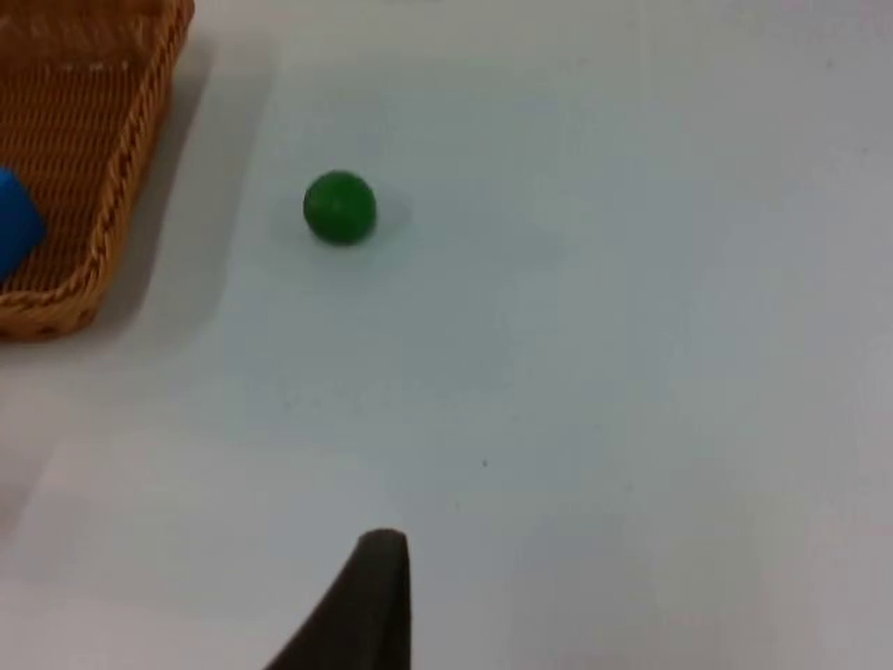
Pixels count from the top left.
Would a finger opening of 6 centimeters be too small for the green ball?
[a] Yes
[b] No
[b] No
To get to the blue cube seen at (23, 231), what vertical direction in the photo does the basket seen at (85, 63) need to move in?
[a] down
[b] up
[a] down
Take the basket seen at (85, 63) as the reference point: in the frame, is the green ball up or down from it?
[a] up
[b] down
[b] down
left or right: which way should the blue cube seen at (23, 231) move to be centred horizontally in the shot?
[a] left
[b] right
[b] right
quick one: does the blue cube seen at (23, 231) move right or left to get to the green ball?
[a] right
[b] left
[a] right
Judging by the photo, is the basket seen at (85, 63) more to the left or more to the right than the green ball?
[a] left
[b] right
[a] left
